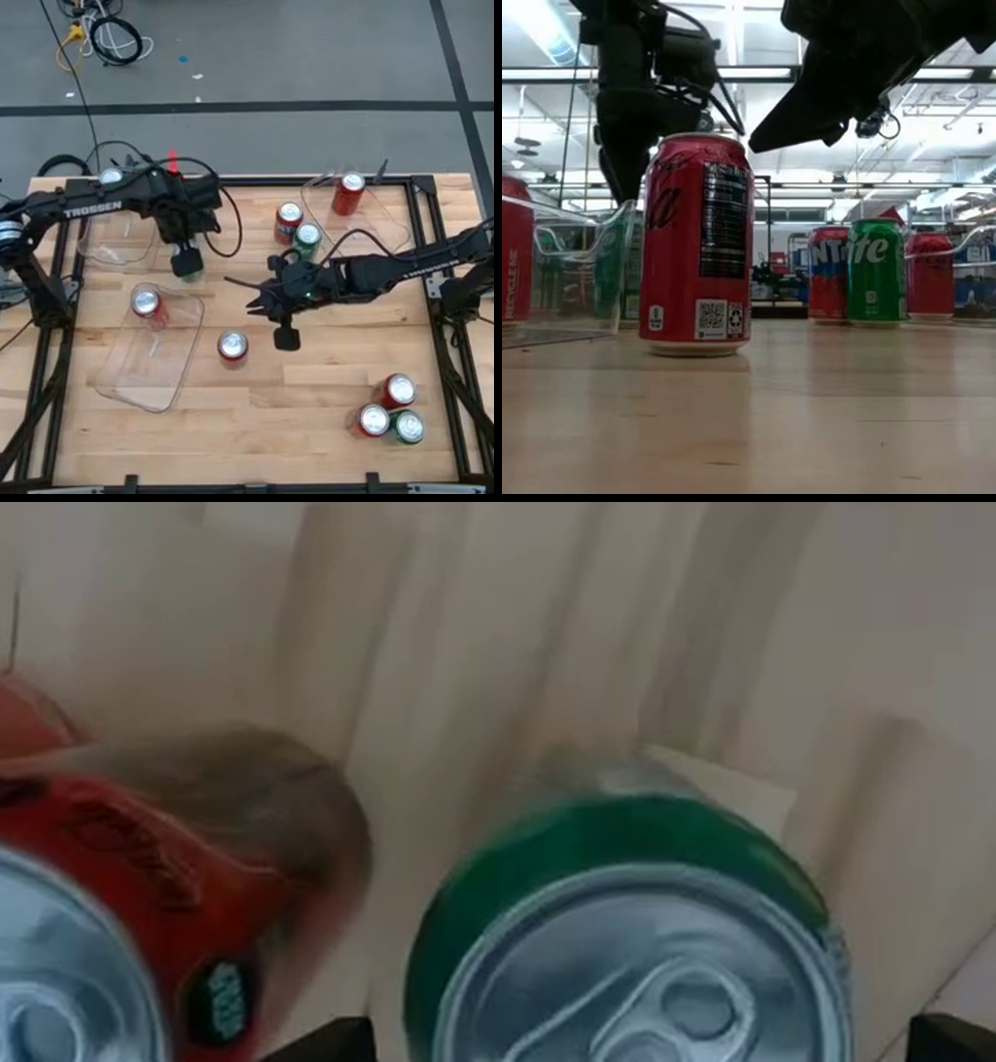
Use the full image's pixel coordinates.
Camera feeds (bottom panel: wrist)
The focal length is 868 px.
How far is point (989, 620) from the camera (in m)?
0.216
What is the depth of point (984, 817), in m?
0.229
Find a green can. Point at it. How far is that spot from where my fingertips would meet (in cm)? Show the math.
Where the fingertips would meet: pixel (634, 1058), depth ~ 11.0 cm
Green can: pixel (626, 1031), depth ~ 11.0 cm
Ahead = object depth - fingertip depth = 11.0 - 11.0 = 0.0 cm
Right of the fingertips ~ -0.1 cm
Down from the fingertips ~ -0.3 cm
Straight-line distance = sqrt(ahead**2 + right**2 + down**2) = sqrt(0.0**2 + (-0.1)**2 + (-0.3)**2) = 0.3 cm
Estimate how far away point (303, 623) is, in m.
0.213
